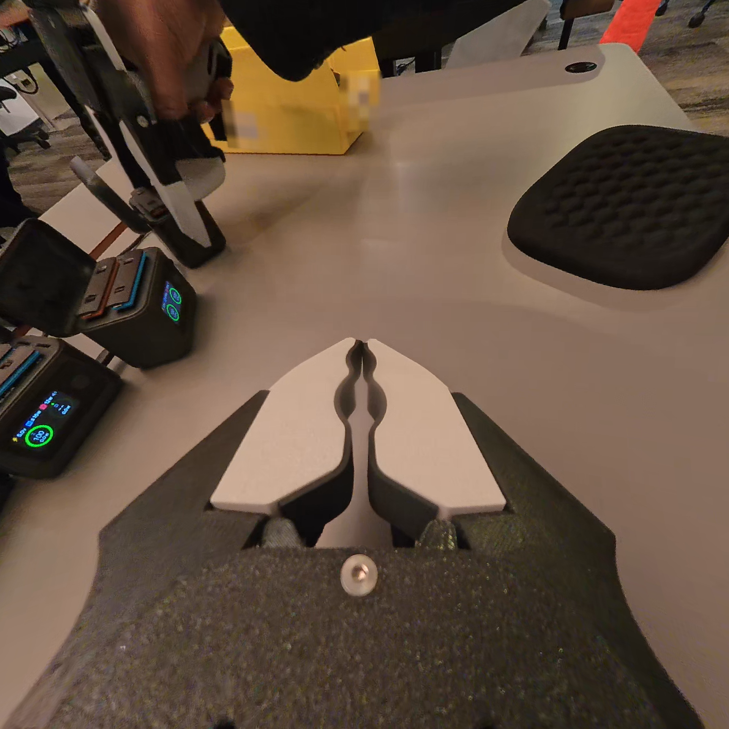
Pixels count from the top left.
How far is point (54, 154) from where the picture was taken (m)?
2.887 m
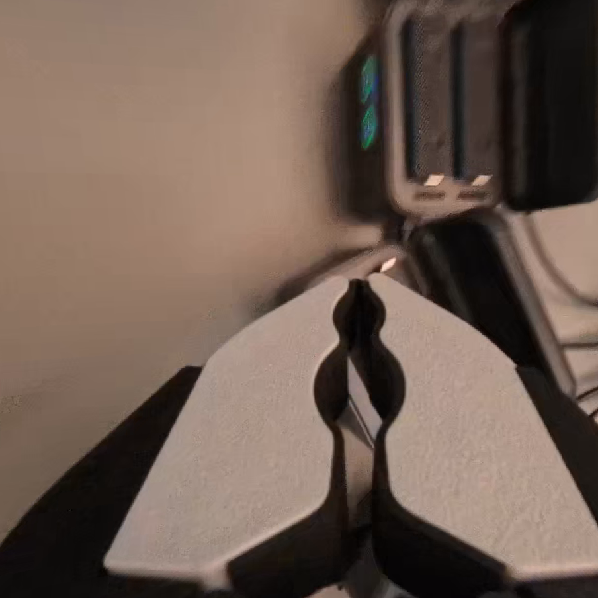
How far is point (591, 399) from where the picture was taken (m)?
0.267 m
